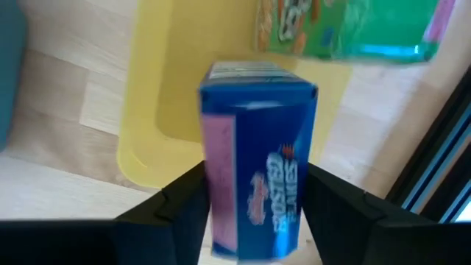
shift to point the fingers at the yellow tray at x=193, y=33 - left 4.3 centimetres, up 6.2 centimetres
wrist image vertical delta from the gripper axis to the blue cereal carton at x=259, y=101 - up 3.8 centimetres
